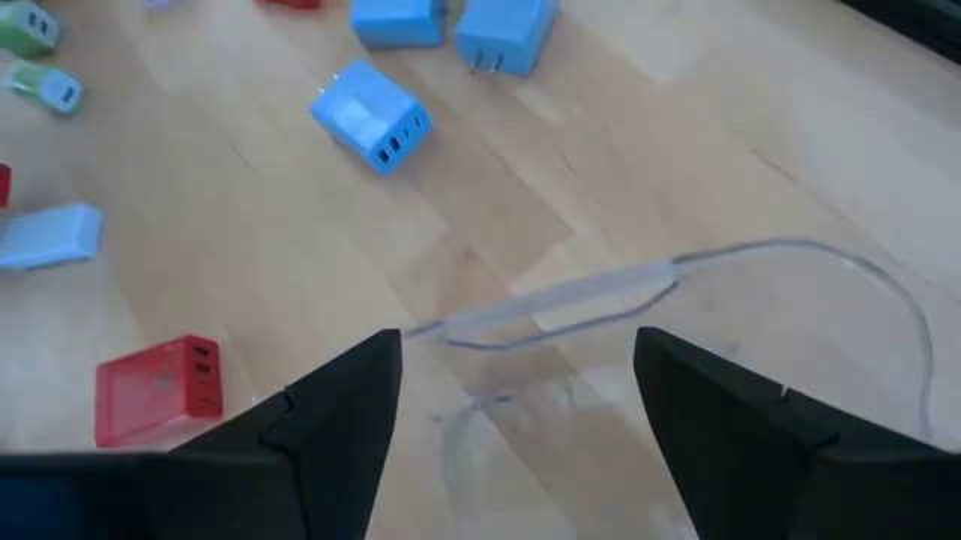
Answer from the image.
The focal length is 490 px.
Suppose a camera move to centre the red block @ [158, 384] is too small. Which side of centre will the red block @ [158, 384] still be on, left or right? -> left
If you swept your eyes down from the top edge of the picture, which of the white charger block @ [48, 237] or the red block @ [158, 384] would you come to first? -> the white charger block
